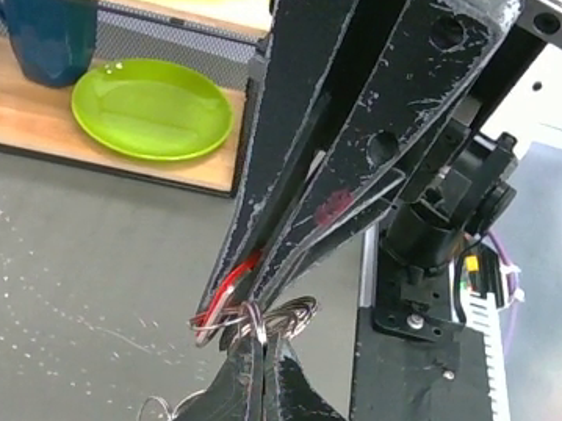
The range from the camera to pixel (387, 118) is 154 millimeters.
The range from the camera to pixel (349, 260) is 556 millimeters.
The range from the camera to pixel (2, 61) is 610 millimeters.
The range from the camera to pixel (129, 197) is 541 millimeters.
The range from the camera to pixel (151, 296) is 474 millimeters.
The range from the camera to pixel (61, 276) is 467 millimeters.
